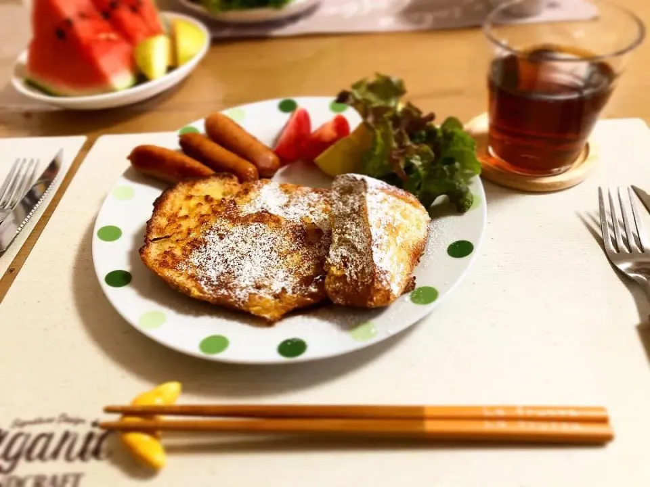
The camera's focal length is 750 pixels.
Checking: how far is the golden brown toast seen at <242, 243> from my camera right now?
41.4 cm

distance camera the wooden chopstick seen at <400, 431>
34.3 cm

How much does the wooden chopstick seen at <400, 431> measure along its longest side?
23.4 cm

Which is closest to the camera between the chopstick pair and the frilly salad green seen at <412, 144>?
the chopstick pair

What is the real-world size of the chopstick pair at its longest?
23.7 cm

